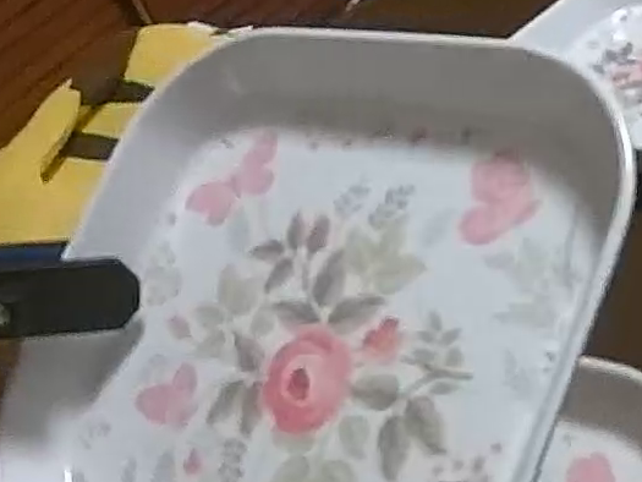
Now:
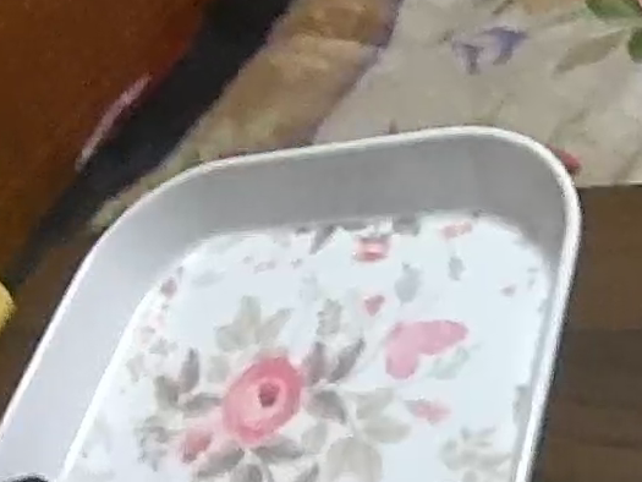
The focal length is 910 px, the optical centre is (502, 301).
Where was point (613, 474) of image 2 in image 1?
out of view
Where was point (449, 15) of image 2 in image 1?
out of view
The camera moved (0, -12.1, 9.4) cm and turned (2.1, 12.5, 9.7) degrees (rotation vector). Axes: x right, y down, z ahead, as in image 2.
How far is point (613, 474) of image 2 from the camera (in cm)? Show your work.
In image 1: out of view, so can't triangulate
Depth ≈ 26.0 cm
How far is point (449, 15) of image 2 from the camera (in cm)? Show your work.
In image 1: out of view, so can't triangulate
Depth ≈ 108.7 cm
